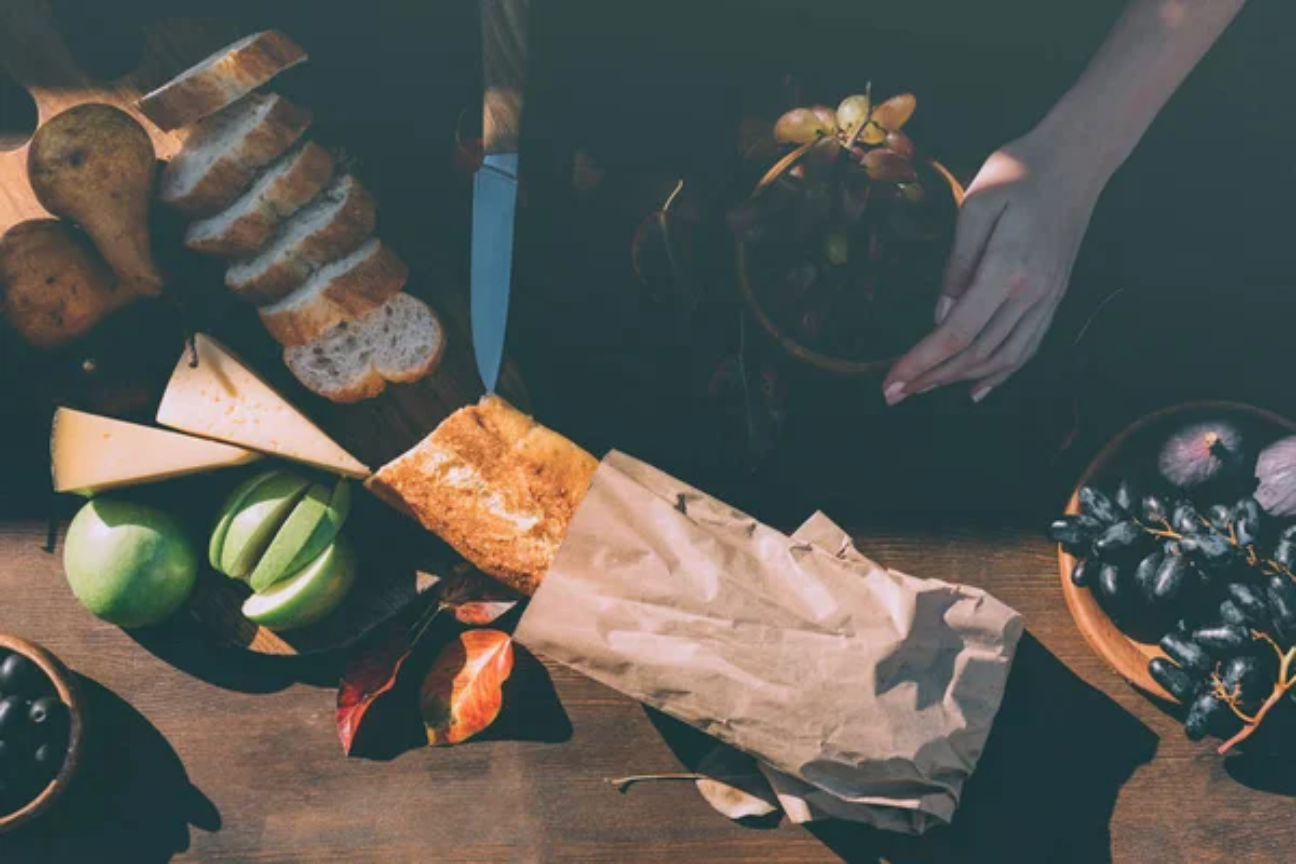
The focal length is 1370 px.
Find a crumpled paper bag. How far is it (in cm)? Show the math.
Pixel: (780, 646)
Edge pixels: (564, 547), (983, 741)
Apparent size = √((983 − 564)² + (741 − 547)²) = 462 px
True size ≈ 25.4 cm
Depth = focal length × true size / apparent size = 1370 × 25.4 / 462 = 75.3 cm
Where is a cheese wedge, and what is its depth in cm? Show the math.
Pixel: (245, 411)
Edge pixels: (171, 374), (368, 474)
Apparent size = √((368 − 171)² + (474 − 374)²) = 221 px
True size ≈ 13.1 cm
Depth = focal length × true size / apparent size = 1370 × 13.1 / 221 = 81.2 cm
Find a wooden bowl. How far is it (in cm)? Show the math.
Pixel: (791, 340)
Edge pixels: (778, 344), (964, 191)
Apparent size = √((964 − 778)² + (344 − 191)²) = 241 px
True size ≈ 13.8 cm
Depth = focal length × true size / apparent size = 1370 × 13.8 / 241 = 78.4 cm
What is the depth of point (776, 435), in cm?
83.3
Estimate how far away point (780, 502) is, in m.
0.852
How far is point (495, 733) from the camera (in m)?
0.841
